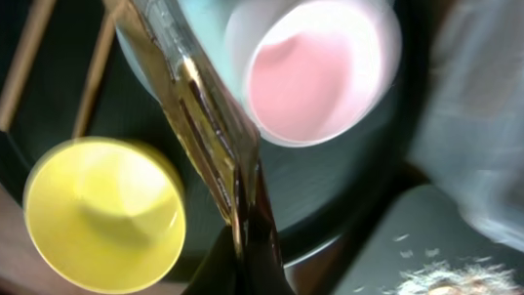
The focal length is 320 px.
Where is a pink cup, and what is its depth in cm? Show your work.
Position in the image: (313, 49)
Opposite edges: (233, 67), (395, 67)
Apparent size = 395 - 233 = 162 px
Actual size ≈ 12.0 cm
Distance from the camera = focal length · actual size / apparent size = 320 · 12.0 / 162 = 23.7 cm
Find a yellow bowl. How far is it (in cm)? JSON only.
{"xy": [105, 210], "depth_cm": 27.3}
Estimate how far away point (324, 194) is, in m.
0.261
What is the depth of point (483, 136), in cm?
22.3
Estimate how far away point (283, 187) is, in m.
0.263
